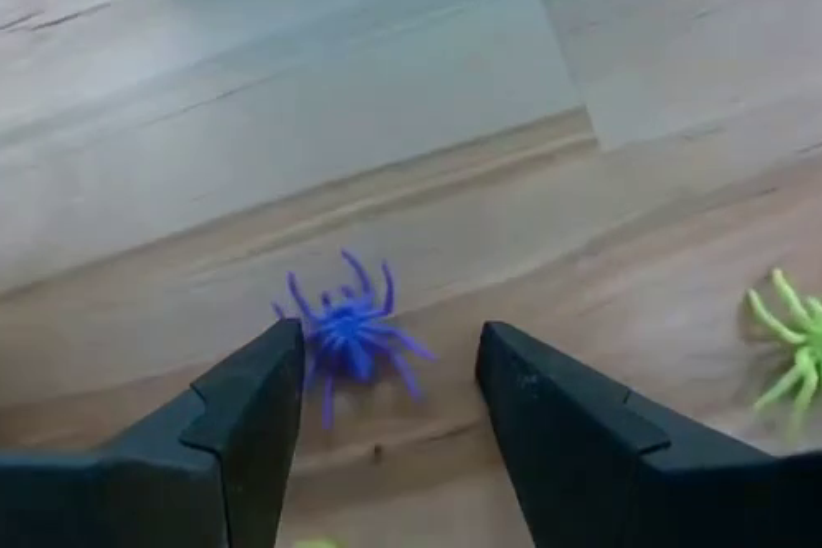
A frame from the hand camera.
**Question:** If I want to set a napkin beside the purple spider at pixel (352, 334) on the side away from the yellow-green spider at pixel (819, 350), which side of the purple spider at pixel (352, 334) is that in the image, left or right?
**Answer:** left

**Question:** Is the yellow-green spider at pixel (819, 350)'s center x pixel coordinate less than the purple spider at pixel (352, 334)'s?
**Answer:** no

